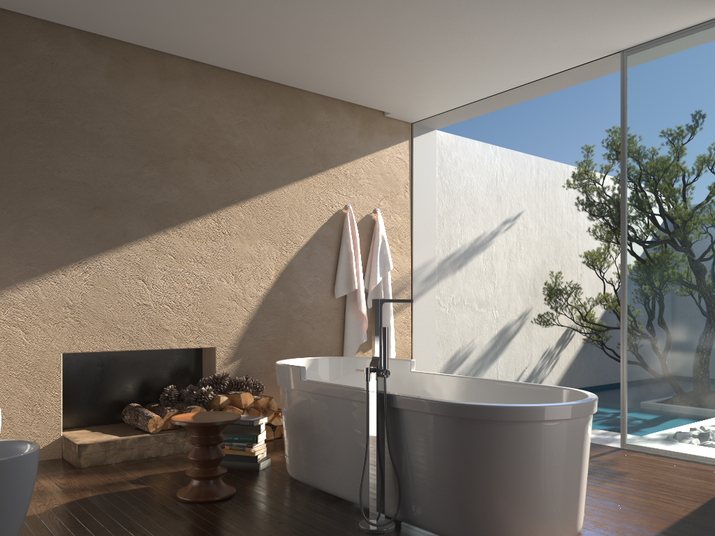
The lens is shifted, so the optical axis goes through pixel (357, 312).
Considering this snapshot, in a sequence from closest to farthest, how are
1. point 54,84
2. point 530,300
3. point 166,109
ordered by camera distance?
1. point 54,84
2. point 166,109
3. point 530,300

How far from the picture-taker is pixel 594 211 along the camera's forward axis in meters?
6.82

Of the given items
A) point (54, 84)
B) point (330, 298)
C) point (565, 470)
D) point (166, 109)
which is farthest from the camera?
point (330, 298)

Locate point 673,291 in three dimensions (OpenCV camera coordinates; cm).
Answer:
(224, -15, 437)

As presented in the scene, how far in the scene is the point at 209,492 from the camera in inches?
132

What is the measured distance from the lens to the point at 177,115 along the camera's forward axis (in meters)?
4.85

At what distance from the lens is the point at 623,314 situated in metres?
4.65

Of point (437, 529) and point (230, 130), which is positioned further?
point (230, 130)

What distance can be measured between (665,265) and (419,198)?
2.74 m

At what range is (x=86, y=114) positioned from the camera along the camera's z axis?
4430 millimetres

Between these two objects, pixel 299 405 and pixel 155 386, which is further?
pixel 155 386

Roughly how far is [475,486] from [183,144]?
3596 mm

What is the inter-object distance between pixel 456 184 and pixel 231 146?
9.06ft

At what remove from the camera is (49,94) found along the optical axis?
4281 mm

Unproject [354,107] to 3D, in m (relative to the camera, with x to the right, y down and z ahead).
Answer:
(-0.03, -1.98, 5.96)

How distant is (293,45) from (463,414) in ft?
10.6

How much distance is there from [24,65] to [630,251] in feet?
14.7

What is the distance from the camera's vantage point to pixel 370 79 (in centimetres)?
523

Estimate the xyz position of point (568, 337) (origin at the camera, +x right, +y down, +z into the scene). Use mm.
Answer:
(2819, 329, 8244)

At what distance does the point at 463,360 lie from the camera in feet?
22.8

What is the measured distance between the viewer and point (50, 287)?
4282 mm

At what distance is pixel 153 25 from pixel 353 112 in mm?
2190
